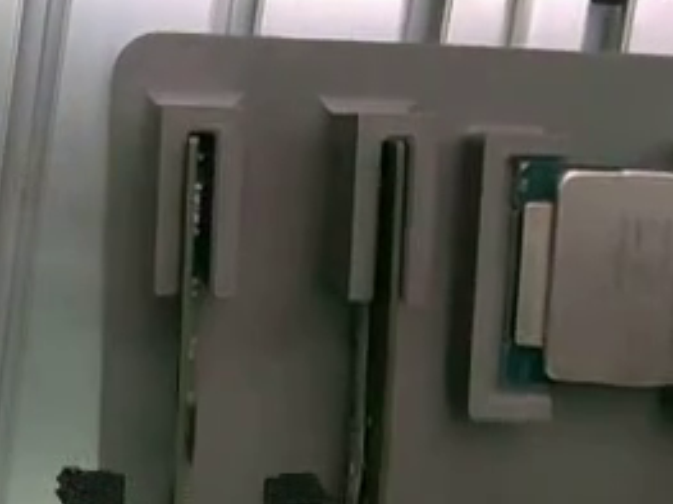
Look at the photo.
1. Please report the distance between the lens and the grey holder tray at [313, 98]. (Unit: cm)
Approximately 20.8 cm.
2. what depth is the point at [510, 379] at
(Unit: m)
Approximately 0.213 m.
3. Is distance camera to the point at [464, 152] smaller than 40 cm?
Yes.
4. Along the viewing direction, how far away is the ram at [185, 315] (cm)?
Approximately 18.8 cm.
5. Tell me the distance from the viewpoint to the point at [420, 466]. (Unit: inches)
Approximately 8.7 in.
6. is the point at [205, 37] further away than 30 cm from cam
No.
